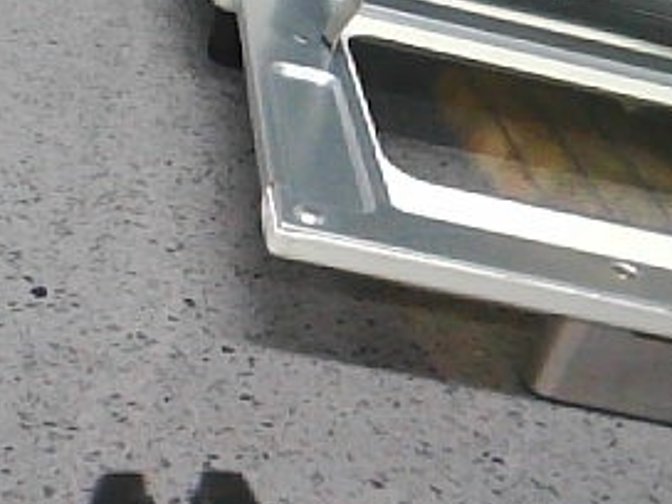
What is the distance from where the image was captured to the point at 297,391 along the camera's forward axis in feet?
0.880

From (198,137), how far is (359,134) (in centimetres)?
7.4

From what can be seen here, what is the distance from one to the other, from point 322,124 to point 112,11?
0.156 meters

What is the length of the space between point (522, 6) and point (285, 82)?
0.142m

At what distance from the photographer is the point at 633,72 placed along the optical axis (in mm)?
407

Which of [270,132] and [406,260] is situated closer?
[406,260]

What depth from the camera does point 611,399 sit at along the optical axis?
29.7cm

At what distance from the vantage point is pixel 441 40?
1.261ft

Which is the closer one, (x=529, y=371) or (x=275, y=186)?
(x=275, y=186)

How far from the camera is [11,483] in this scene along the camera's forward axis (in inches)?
8.58

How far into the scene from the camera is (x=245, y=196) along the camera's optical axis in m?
0.339

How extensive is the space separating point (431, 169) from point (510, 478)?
0.142 m

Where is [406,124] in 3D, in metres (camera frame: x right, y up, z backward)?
(0.023, 0.043, -0.412)

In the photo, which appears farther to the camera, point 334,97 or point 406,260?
point 334,97

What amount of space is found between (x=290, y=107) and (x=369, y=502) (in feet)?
0.356

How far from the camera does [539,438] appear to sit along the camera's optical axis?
28.3 centimetres

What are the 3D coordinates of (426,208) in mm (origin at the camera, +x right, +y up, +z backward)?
(21, 10, -284)

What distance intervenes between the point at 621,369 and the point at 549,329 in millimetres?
20

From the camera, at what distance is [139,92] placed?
37.7cm

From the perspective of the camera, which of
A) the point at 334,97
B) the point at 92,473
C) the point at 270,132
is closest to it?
the point at 92,473

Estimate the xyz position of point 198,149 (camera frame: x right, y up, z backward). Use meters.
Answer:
(-0.040, 0.030, -0.356)

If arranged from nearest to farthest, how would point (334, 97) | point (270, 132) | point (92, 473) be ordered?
point (92, 473) < point (270, 132) < point (334, 97)

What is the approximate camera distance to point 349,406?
270 millimetres
